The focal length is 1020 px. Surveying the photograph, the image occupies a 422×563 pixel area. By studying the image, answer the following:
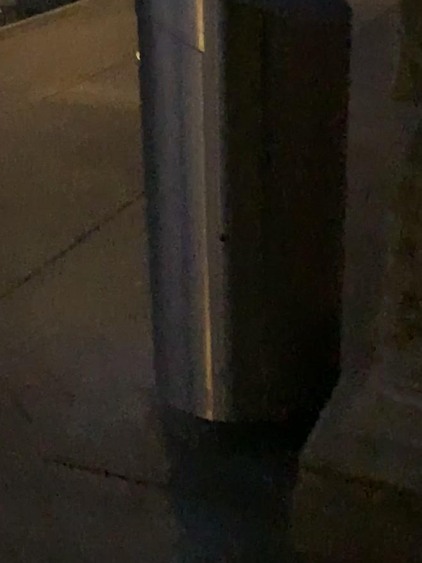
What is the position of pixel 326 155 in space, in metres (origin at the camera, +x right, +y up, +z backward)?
(0.27, 0.29, -2.40)

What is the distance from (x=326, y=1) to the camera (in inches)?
91.8

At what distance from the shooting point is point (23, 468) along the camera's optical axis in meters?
2.54

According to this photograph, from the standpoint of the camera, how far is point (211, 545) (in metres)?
2.27

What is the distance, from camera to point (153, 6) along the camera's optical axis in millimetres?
2282

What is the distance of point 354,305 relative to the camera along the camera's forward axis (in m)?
2.43

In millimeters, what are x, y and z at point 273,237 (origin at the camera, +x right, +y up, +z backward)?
(147, 103, -2426)

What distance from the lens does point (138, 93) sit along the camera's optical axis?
2365 mm

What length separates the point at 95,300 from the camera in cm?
344

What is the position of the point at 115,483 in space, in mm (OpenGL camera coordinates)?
(-234, -491, -2482)

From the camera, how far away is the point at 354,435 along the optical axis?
212cm

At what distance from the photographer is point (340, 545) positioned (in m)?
2.16
